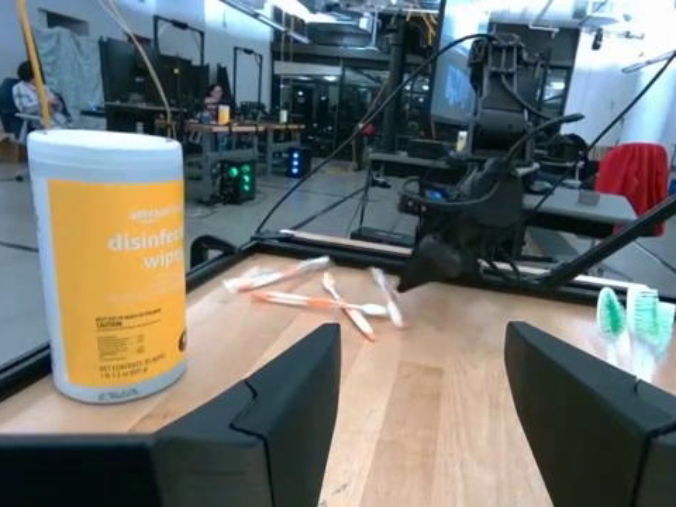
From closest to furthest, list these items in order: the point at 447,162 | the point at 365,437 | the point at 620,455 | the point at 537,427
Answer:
the point at 620,455 < the point at 537,427 < the point at 365,437 < the point at 447,162

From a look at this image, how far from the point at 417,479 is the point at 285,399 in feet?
1.014

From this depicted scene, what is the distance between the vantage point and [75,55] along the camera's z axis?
5568mm

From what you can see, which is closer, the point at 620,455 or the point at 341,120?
the point at 620,455

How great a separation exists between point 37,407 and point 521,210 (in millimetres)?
505

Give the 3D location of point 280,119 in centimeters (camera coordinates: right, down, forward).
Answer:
(-68.9, -166.1, 573.7)

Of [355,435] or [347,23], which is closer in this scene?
[355,435]

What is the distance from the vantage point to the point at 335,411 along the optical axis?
9.8 cm

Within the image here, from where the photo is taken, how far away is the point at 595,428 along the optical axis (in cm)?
6.6

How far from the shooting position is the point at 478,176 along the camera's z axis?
20.38 inches

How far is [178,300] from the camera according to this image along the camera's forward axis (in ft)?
1.351

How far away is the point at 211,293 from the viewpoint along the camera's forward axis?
641mm

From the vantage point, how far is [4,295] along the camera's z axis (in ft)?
8.362

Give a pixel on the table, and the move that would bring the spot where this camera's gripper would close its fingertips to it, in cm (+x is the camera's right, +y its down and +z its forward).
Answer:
(426, 373), offset (7.4, 10.7, 36.7)

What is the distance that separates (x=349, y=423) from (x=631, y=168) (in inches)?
131.25

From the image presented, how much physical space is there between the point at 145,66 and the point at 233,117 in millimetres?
1138

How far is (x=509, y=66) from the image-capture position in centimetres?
61.8

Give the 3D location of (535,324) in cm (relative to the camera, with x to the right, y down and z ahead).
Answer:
(27.8, 10.0, 61.5)
